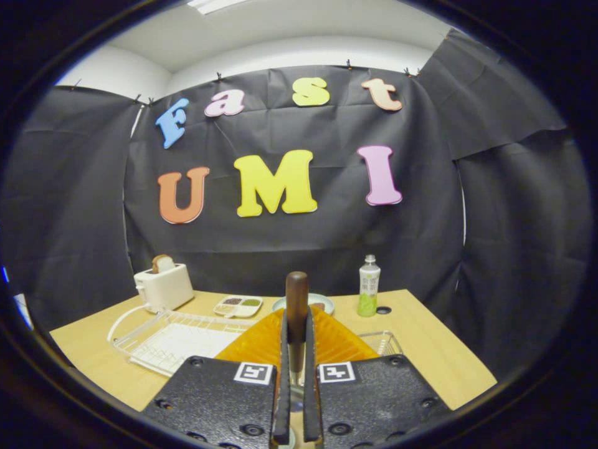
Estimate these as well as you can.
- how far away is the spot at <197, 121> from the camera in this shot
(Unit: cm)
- Estimated at 83.8cm.
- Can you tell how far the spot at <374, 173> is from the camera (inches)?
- 30.9in or so.
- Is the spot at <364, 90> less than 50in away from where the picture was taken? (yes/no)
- yes
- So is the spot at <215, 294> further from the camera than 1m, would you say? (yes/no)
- no
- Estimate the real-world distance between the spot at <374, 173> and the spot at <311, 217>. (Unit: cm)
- Best guess: 35.1cm.
